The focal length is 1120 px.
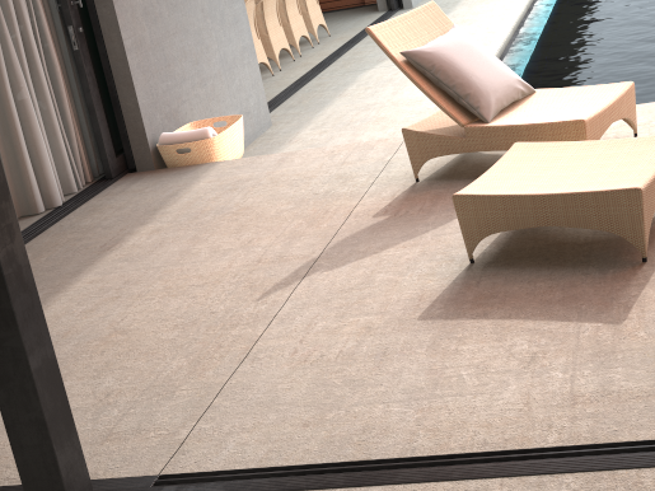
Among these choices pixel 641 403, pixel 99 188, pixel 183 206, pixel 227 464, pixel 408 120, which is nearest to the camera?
pixel 641 403

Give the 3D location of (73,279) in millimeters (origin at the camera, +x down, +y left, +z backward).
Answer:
(147, 1185, -5457)

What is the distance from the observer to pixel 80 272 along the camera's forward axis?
18.1 feet

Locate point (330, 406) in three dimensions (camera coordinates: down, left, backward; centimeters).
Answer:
(50, -1, -361)

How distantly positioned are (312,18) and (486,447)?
34.3 feet

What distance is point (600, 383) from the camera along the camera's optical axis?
11.0 ft

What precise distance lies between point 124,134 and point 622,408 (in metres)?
4.77

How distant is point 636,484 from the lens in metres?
2.79

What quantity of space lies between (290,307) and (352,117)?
4.70m

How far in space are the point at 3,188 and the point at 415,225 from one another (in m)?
2.46

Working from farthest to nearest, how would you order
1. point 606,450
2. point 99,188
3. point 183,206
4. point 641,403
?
point 99,188 → point 183,206 → point 641,403 → point 606,450

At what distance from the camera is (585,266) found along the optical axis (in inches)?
166

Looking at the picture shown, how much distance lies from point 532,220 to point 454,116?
4.35 feet

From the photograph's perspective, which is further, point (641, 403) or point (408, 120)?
point (408, 120)

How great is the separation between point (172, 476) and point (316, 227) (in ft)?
7.21

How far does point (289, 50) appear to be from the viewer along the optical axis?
12146 mm

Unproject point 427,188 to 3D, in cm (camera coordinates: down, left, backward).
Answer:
(-28, -50, -562)

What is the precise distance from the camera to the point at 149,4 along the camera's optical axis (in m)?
7.42

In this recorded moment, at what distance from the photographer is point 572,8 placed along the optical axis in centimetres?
1212

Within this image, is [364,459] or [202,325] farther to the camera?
[202,325]

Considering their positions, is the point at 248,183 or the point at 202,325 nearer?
the point at 202,325

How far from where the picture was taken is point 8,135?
21.6 ft

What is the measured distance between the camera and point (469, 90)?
551 cm
